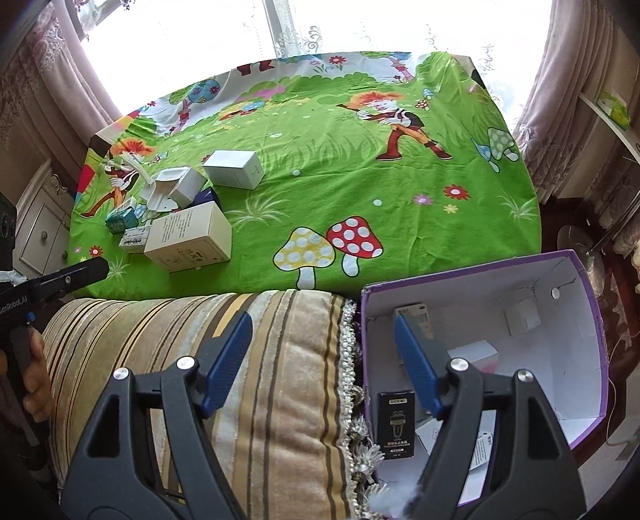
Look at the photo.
Looking through the camera, the large cream box seen at (190,236) is about 0.23 meters away.
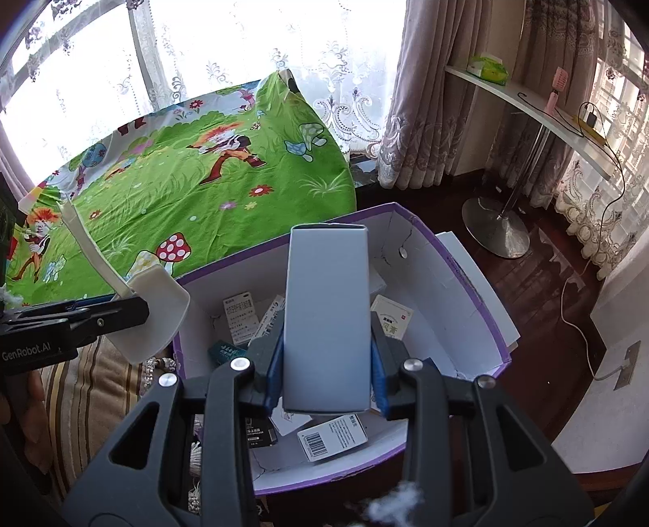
Looking through the camera, the spot at (268,216) is about 0.31 meters away.
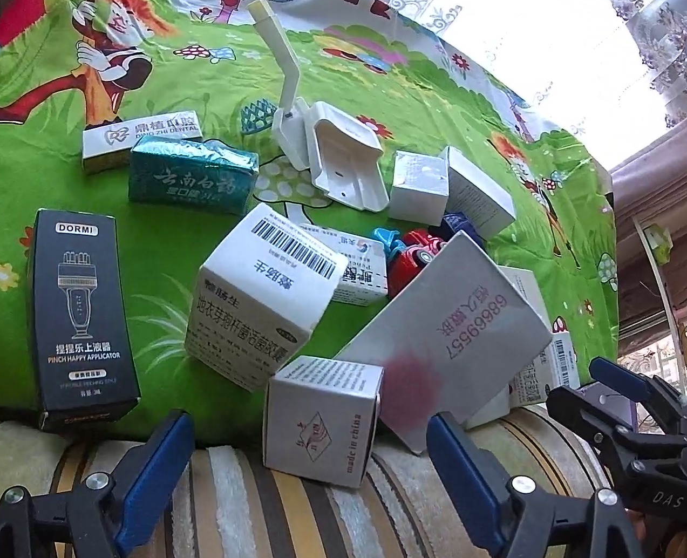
Looking through the camera, the white plastic holder seen at (342,165) is about 0.24 meters away.
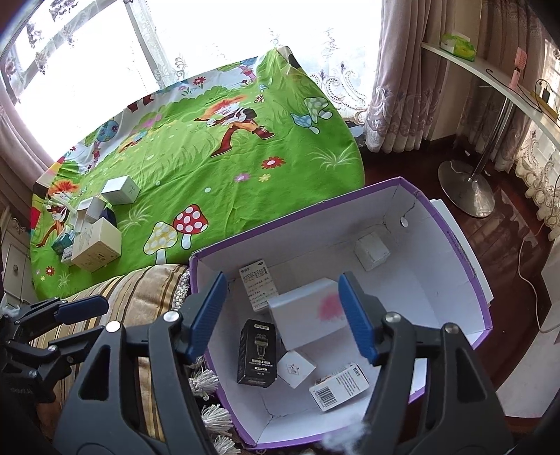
Looking through the camera, the medicine box seen at (259,289) is about 0.28 meters away.
